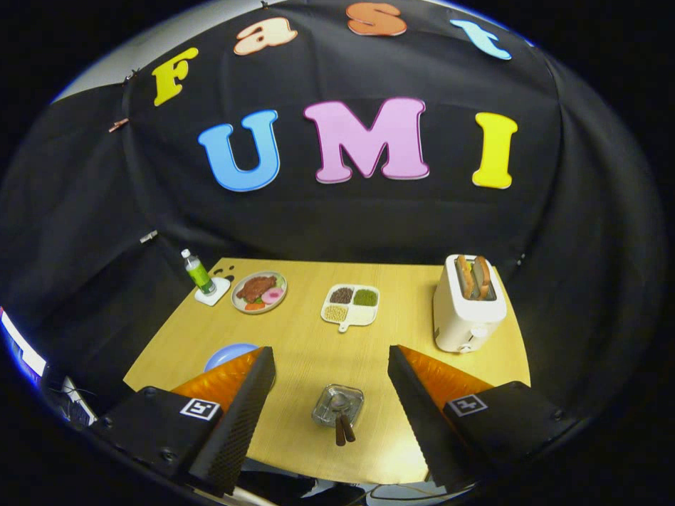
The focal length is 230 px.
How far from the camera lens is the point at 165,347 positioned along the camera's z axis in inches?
21.69

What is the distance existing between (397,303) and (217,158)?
33.23 inches

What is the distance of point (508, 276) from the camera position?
855 mm

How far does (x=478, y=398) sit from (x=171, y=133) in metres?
1.142

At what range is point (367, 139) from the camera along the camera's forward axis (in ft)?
2.026

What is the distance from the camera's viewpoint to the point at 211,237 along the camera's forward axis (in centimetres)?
100.1

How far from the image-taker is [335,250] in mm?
897

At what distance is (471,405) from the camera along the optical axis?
0.060 m

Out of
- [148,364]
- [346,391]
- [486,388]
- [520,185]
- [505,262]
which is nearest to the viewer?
[486,388]

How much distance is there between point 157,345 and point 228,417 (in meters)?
0.809

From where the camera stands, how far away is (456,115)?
511 mm

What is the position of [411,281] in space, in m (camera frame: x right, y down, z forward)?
(0.243, 0.105, 0.730)

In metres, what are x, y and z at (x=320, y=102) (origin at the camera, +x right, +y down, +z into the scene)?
(-0.048, -0.518, 0.556)

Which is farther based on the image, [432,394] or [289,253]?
[289,253]

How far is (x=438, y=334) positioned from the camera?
46.6 centimetres

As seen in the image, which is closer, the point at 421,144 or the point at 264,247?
the point at 421,144

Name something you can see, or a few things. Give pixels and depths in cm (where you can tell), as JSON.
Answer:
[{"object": "food plate", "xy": [259, 291], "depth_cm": 74.5}, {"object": "divided dish", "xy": [350, 305], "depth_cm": 65.1}, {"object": "bottle", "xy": [199, 273], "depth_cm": 73.1}, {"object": "toaster", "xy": [468, 303], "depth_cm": 39.2}, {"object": "tabletop", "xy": [312, 352], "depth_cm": 53.3}, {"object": "wire cutlery holder", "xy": [337, 406]}]

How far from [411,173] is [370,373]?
0.649 metres
